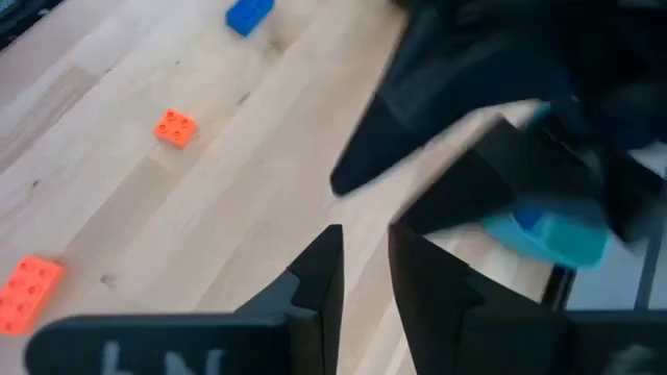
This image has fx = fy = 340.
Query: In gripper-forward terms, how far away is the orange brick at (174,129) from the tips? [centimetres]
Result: Something like 27.6 cm.
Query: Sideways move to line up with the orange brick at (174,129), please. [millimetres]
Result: 185 mm left, more or less.
